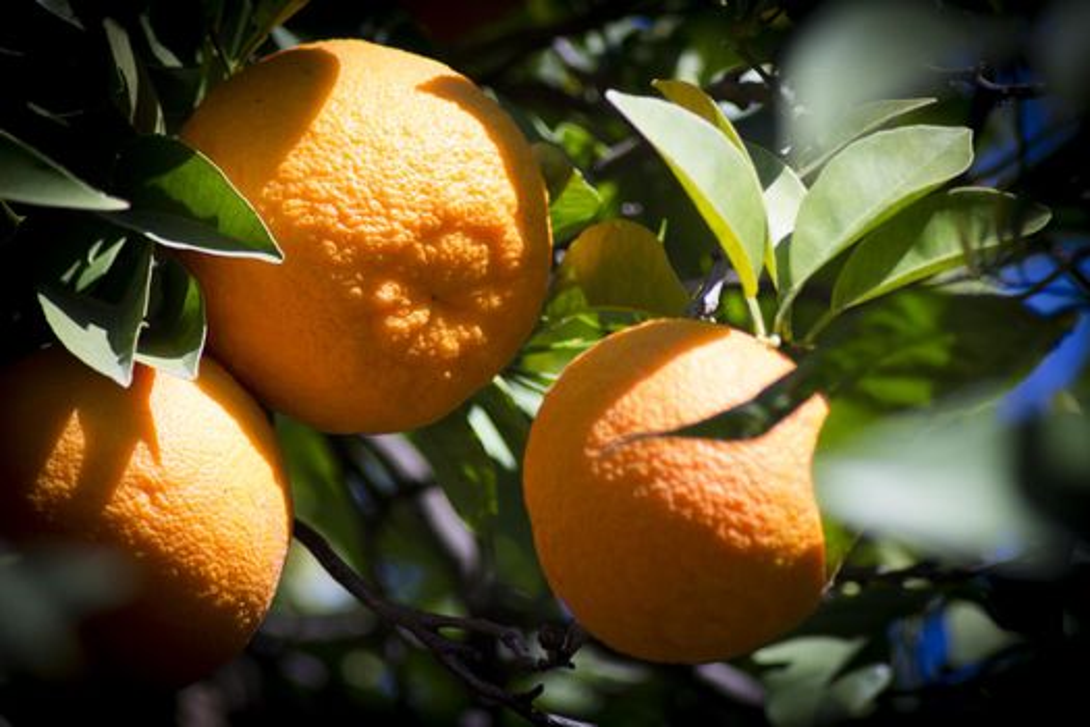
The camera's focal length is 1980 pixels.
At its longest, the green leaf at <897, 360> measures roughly 8 cm.
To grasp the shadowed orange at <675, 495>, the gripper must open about 7 cm.
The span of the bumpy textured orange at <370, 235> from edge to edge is 8 cm.
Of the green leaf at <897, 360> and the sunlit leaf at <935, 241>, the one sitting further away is the sunlit leaf.
